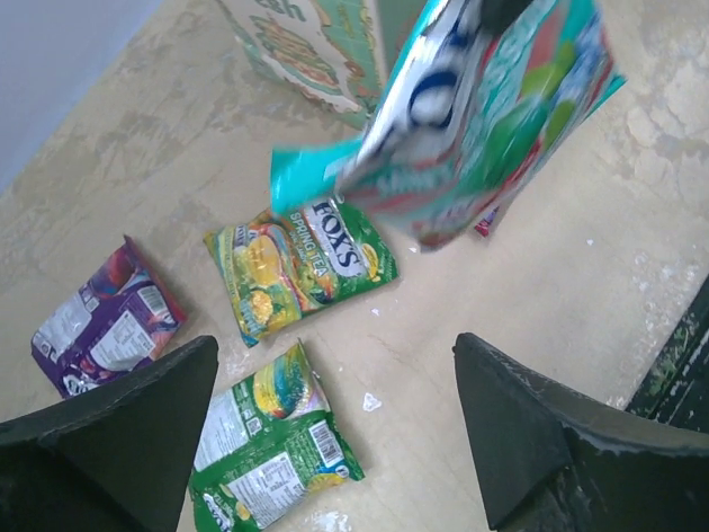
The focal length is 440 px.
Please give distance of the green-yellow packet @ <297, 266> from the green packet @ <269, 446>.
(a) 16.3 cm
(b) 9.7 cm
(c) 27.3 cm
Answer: a
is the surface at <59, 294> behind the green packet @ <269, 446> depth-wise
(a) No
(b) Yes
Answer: b
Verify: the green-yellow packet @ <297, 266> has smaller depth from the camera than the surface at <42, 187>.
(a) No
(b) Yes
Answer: b
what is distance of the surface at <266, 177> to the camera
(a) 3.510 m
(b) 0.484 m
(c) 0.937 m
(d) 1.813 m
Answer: b
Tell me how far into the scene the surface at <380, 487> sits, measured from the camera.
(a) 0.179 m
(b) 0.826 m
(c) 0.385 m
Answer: c
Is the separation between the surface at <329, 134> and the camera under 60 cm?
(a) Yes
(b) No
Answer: a
